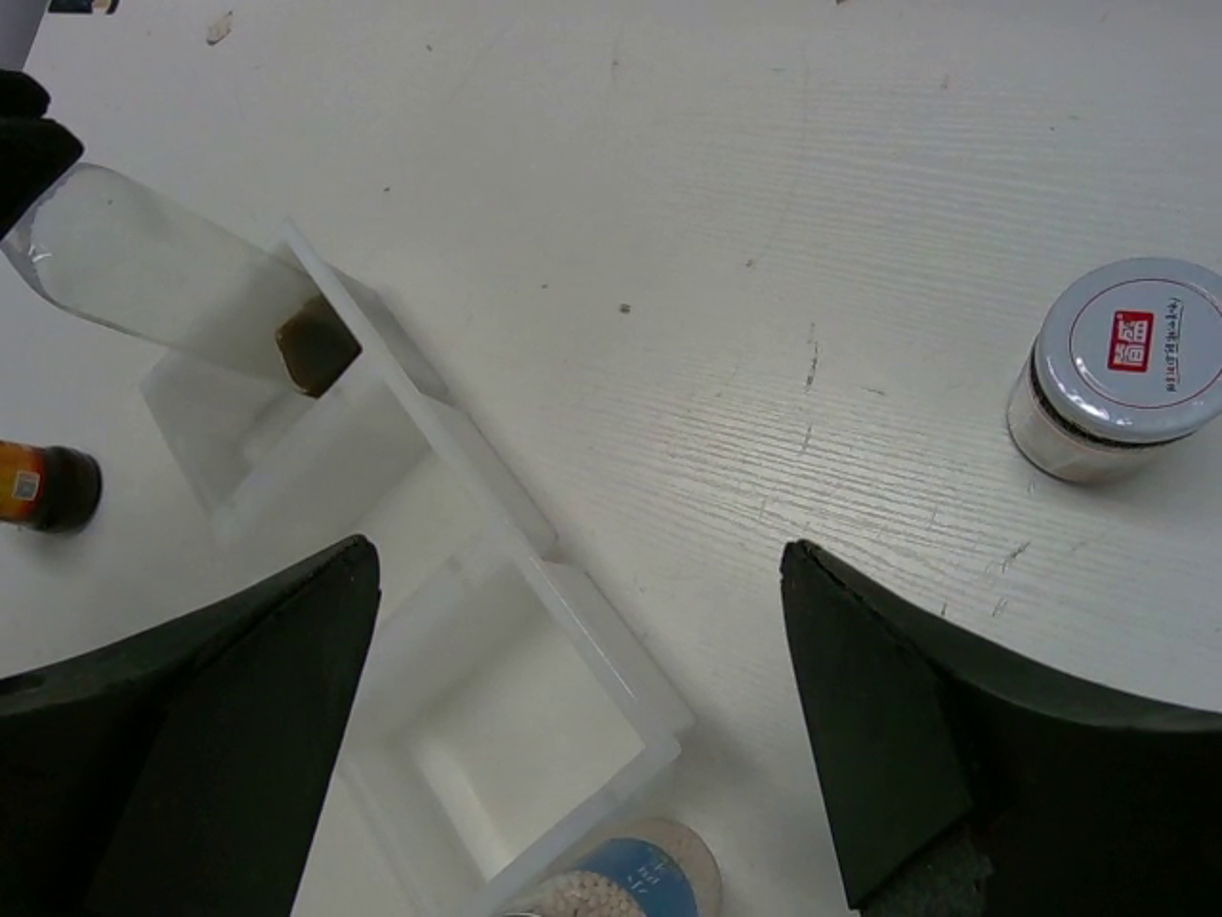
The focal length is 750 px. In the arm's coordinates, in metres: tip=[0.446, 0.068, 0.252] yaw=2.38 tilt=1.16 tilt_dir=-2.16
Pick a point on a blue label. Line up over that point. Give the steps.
Blue label: pixel (634, 864)
Where the gripper would land: (780, 614)
Error right in the image ≈ -0.053 m
Error up in the image ≈ -0.103 m
Image right, in the arm's axes = (cos(yaw), sin(yaw)) = (cos(2.38), sin(2.38)) = (-0.724, 0.690)
Image up, in the arm's axes = (-sin(yaw), cos(yaw)) = (-0.690, -0.724)
Move = error right × image right + error up × image up = -0.053 × (-0.724, 0.690) + (-0.103) × (-0.690, -0.724) = (0.109, 0.038) m
Goal = tip + move = (0.446, 0.068) + (0.109, 0.038) = (0.555, 0.106) m
Length of the move = √(0.109² + 0.038²) = 0.115 m
Lined up to begin with (within 0.02 m)? 0.115 ≥ 0.02, so no
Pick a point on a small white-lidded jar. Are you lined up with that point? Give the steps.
Small white-lidded jar: pixel (1121, 373)
Where the gripper would land: (780, 614)
Error right in the image ≈ 0.131 m
Error up in the image ≈ 0.071 m
Image right, in the arm's axes = (cos(yaw), sin(yaw)) = (cos(2.38), sin(2.38)) = (-0.724, 0.690)
Image up, in the arm's axes = (-sin(yaw), cos(yaw)) = (-0.690, -0.724)
Move = error right × image right + error up × image up = 0.131 × (-0.724, 0.690) + 0.071 × (-0.690, -0.724) = (-0.144, 0.039) m
Goal = tip + move = (0.446, 0.068) + (-0.144, 0.039) = (0.302, 0.107) m
Length of the move = √((-0.144)² + 0.039²) = 0.149 m
Lined up (within 0.02 m)? 0.149 ≥ 0.02, so no
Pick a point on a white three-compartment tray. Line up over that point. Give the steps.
White three-compartment tray: pixel (516, 717)
Where the gripper would land: (780, 614)
Error right in the image ≈ -0.143 m
Error up in the image ≈ -0.052 m
Image right, in the arm's axes = (cos(yaw), sin(yaw)) = (cos(2.38), sin(2.38)) = (-0.724, 0.690)
Image up, in the arm's axes = (-sin(yaw), cos(yaw)) = (-0.690, -0.724)
Move = error right × image right + error up × image up = -0.143 × (-0.724, 0.690) + (-0.052) × (-0.690, -0.724) = (0.139, -0.061) m
Goal = tip + move = (0.446, 0.068) + (0.139, -0.061) = (0.585, 0.007) m
Length of the move = √(0.139² + (-0.061)²) = 0.152 m
Lined up to begin with (within 0.02 m)? 0.152 ≥ 0.02, so no
